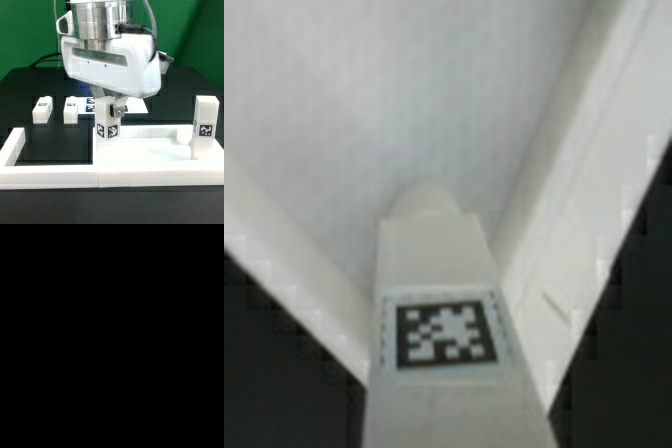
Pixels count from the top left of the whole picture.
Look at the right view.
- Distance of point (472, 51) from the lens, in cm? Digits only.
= 17.3
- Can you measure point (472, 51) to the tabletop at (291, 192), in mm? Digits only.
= 70
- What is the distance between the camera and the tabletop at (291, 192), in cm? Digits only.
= 17.4
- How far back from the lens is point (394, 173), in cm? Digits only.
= 17.7
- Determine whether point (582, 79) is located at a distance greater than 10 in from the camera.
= nope
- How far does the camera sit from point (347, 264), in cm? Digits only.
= 18.0
